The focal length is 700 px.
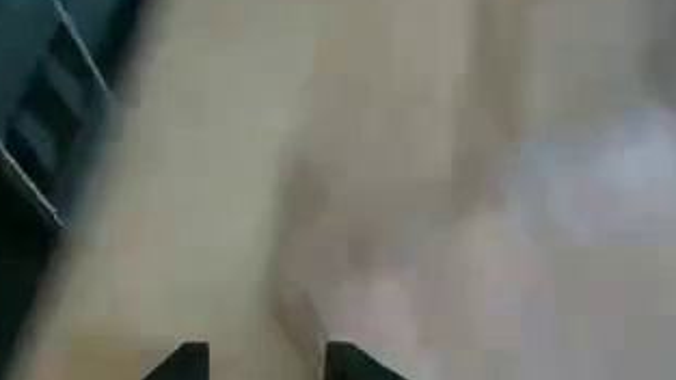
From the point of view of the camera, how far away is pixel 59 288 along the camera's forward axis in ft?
0.573

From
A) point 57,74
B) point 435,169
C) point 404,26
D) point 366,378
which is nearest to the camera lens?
point 366,378

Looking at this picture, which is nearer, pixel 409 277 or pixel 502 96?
pixel 409 277

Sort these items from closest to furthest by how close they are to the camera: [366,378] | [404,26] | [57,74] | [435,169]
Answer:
[366,378] → [57,74] → [435,169] → [404,26]

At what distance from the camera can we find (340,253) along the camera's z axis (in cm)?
18.2

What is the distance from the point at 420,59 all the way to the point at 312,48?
3.3cm

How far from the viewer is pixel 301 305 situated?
17.3 centimetres

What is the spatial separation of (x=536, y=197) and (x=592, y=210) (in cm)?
1.3

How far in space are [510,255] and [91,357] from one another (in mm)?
107

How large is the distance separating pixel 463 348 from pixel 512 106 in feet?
0.244

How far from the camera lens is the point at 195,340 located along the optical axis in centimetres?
16.8

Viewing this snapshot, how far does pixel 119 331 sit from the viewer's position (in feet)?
0.554

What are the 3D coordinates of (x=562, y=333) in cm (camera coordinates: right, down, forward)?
(5.0, 3.3, 16.9)

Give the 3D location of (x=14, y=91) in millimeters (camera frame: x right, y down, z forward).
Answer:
(-72, -22, 150)

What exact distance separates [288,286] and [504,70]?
9.2 centimetres

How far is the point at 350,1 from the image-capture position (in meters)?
0.235

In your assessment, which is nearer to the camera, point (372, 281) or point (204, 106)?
point (372, 281)

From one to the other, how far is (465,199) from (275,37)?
81mm

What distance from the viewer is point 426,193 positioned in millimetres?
192

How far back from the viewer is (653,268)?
0.587 feet

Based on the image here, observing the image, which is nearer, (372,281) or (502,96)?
(372,281)

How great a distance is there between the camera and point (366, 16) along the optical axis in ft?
0.758

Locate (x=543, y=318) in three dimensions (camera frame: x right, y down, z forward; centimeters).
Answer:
(4.7, 3.0, 17.1)
